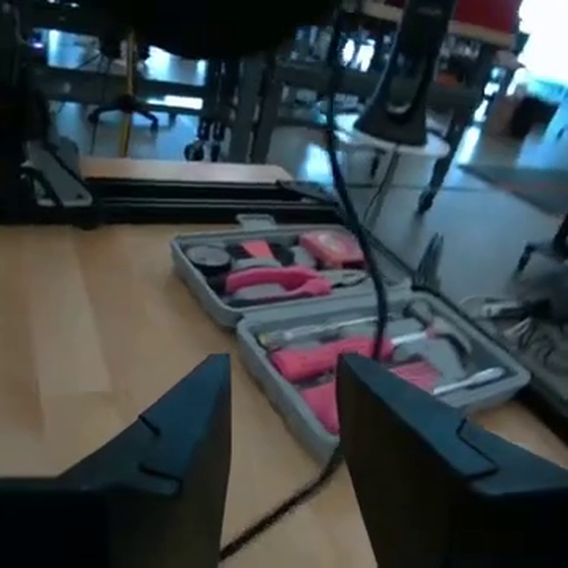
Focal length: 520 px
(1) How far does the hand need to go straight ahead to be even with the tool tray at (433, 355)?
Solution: 257 mm.
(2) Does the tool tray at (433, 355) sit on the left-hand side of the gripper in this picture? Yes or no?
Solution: No.
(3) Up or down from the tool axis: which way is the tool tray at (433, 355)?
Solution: Down.
